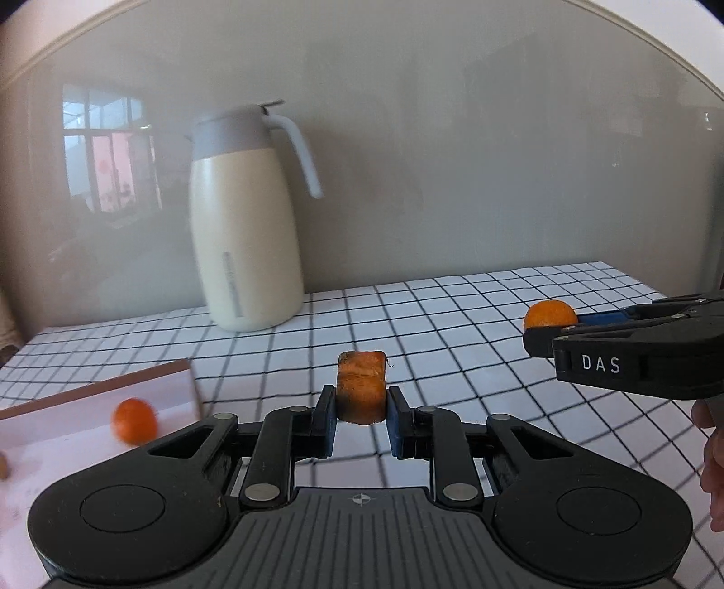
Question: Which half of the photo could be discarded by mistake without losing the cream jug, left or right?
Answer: Right.

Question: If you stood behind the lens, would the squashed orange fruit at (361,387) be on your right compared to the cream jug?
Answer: Yes.

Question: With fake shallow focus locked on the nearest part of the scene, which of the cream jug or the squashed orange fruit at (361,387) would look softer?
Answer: The cream jug.

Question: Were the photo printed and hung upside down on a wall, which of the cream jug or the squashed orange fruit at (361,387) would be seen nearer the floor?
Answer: The cream jug.

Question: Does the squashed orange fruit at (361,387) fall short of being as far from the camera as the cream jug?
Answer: Yes.

